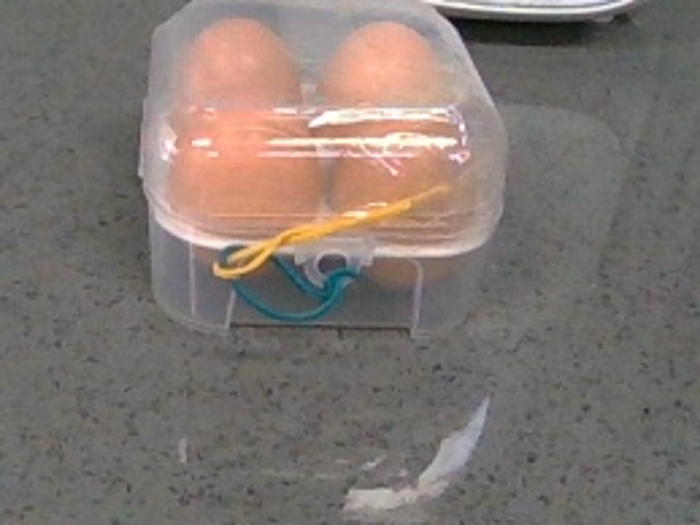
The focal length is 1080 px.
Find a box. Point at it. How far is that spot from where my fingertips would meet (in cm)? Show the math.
Where the fingertips would meet: at (295, 447), depth: about 10.2 cm
Box: at (325, 142), depth: about 28.9 cm
Forward = object depth - fingertip depth = 28.9 - 10.2 = 18.7 cm
Right of the fingertips: about 2.4 cm
Down from the fingertips: about -4.2 cm
Total distance = sqrt(forward^2 + right^2 + down^2) = sqrt(18.7^2 + 2.4^2 + (-4.2)^2) = 19.3 cm
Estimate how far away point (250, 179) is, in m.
0.286
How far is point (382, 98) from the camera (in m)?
0.308
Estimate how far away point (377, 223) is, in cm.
28.9
